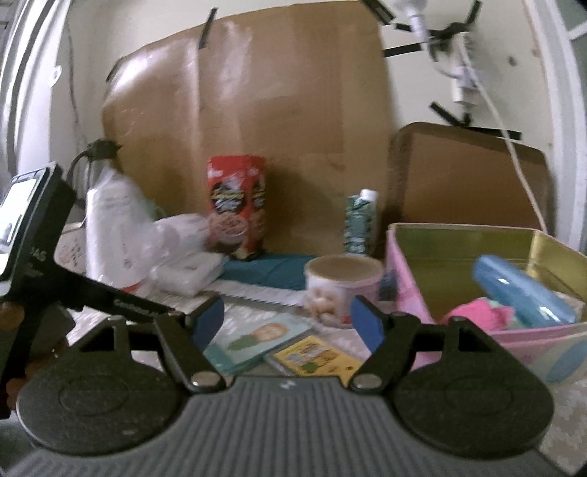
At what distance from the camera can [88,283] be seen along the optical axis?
15.1 cm

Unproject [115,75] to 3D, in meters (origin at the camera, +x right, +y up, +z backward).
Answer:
(-0.521, 0.491, -0.606)

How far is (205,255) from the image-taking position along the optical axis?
1.313 feet

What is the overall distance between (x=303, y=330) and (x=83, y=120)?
0.931 m

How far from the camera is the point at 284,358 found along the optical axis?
21.0cm

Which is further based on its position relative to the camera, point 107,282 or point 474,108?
point 474,108

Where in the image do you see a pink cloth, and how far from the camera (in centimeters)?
(477,312), 16.3 centimeters

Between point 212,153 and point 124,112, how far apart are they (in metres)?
0.334

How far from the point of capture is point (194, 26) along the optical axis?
0.515m

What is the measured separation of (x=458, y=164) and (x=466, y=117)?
0.106 meters

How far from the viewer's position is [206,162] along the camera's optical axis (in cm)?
60.2

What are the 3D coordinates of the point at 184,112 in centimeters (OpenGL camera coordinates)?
(-24.5, 29.8, -58.3)

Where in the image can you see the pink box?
(407, 279)

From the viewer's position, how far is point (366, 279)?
259mm

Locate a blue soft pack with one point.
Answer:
[521, 290]

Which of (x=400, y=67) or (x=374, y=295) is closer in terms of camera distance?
(x=374, y=295)

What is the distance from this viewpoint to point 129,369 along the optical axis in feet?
0.171

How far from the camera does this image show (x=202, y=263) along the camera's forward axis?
372mm

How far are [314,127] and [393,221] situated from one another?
240 millimetres

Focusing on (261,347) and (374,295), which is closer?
(261,347)
